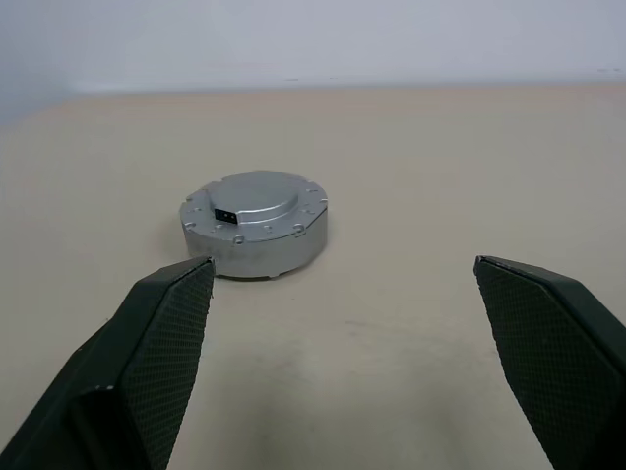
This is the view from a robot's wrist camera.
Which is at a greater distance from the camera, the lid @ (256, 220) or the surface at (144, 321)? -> Ranking the lid @ (256, 220) and the surface at (144, 321) by depth, the farther comes out as the lid @ (256, 220).
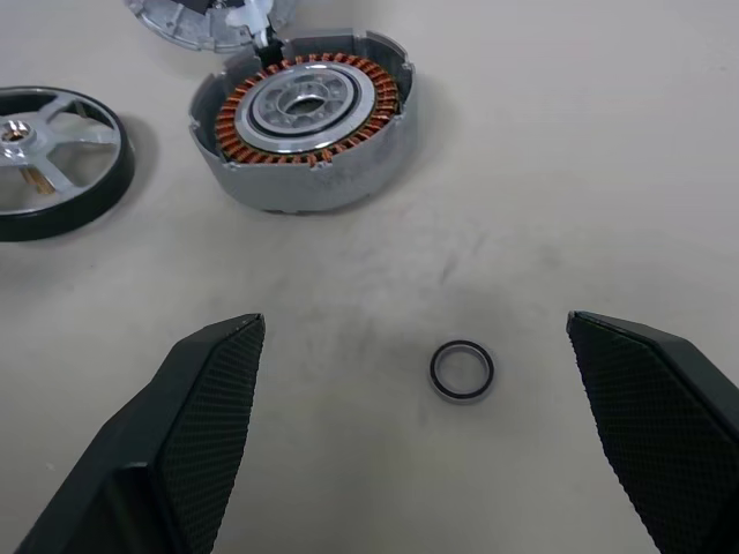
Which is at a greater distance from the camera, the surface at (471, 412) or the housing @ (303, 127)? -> Ranking the surface at (471, 412) and the housing @ (303, 127) by depth, the farther comes out as the housing @ (303, 127).
